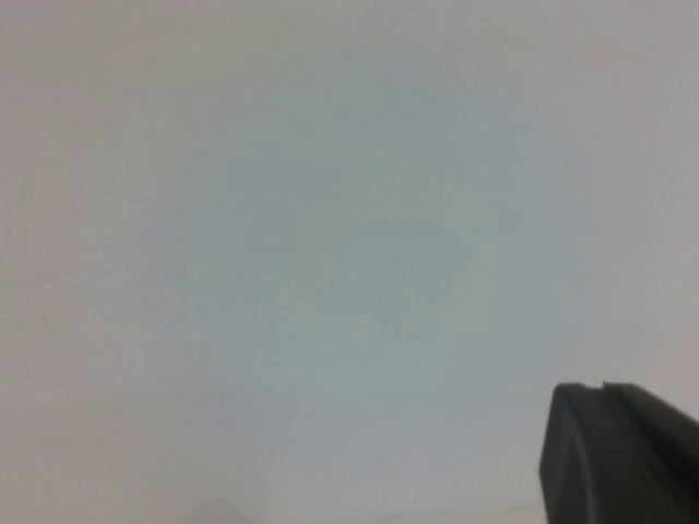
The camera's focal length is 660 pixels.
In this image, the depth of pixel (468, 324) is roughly 22.2 inches.
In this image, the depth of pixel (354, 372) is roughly 22.3 inches.
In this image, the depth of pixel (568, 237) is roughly 21.8 inches.
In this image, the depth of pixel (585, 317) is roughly 22.5 inches.
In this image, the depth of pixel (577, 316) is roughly 22.4 inches.
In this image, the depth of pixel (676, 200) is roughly 21.8 inches.
